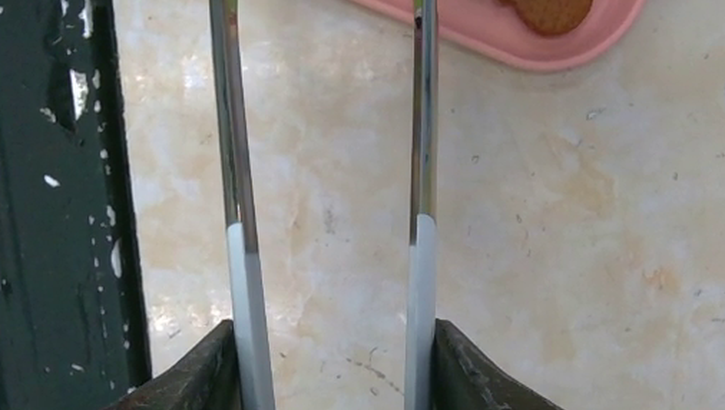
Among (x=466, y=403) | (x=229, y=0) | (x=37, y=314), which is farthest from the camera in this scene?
(x=37, y=314)

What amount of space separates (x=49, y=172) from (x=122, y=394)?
0.314 feet

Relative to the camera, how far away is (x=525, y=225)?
0.24 meters

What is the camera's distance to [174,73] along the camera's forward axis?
0.775 feet

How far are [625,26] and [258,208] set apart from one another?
14.7 centimetres

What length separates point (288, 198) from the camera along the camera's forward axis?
242 millimetres

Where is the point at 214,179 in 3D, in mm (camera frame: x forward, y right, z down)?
(242, -58, -9)

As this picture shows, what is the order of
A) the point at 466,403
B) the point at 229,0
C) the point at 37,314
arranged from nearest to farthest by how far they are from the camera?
1. the point at 466,403
2. the point at 229,0
3. the point at 37,314

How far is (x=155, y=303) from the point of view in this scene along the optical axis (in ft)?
0.82

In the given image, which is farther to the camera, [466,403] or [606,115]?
[606,115]

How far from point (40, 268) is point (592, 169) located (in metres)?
0.22

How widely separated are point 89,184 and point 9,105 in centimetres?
4.1

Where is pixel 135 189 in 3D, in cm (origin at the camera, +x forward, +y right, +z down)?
(24.3, -8.9, -0.6)

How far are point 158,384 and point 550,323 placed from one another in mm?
184

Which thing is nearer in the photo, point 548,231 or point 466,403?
point 466,403

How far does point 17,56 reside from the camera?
0.23m

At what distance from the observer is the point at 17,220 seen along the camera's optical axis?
0.800 feet

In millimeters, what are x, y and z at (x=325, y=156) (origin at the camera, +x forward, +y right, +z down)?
(240, -14, -18)

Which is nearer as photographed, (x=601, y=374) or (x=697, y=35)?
(x=697, y=35)

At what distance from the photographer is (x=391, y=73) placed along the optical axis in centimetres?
23.4

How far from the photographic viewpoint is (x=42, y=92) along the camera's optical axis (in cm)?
23.7

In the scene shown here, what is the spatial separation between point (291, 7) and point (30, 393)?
0.625ft

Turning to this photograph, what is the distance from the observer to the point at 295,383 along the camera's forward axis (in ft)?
0.83
